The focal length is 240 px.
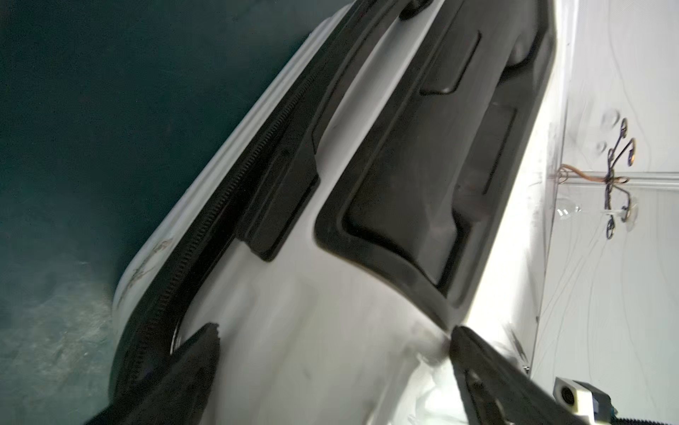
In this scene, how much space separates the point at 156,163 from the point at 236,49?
0.12m

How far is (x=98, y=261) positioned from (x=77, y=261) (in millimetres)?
10

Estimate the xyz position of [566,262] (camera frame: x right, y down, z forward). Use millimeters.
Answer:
(659, 145, 681)

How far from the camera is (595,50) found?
1.390ft

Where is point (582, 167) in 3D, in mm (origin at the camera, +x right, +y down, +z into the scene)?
(709, -110, 684)

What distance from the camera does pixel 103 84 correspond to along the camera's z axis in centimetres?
15.9

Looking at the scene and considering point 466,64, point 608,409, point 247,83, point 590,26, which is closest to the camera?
point 466,64

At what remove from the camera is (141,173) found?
17.7cm

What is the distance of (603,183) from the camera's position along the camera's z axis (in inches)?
26.02

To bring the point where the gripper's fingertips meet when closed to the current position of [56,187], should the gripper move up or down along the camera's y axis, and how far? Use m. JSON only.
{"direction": "up", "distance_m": 0.063}

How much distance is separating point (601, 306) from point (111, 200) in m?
1.00

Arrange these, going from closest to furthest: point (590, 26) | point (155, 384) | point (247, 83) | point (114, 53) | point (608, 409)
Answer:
1. point (155, 384)
2. point (114, 53)
3. point (247, 83)
4. point (608, 409)
5. point (590, 26)

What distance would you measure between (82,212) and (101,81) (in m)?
0.08

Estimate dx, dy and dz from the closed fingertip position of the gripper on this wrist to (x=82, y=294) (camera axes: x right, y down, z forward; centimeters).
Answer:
(-17.2, 0.4, 6.5)

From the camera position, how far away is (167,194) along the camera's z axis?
190 mm

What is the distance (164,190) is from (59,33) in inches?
4.03

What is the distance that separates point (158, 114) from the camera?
18.1cm

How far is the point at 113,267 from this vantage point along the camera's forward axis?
6.69 inches

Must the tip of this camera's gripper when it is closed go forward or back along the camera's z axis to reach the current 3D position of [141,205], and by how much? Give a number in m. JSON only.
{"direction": "forward", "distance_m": 0.083}

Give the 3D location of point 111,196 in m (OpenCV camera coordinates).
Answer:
(-0.158, -0.008, 0.166)

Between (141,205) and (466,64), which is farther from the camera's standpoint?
(141,205)

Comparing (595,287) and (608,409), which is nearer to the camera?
(608,409)

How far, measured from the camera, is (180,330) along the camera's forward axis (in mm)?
115

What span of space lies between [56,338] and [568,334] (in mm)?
983

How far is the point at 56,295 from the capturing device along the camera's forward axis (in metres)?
0.15

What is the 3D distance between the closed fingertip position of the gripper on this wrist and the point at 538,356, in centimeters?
88.2

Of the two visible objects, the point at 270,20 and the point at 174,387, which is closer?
the point at 174,387
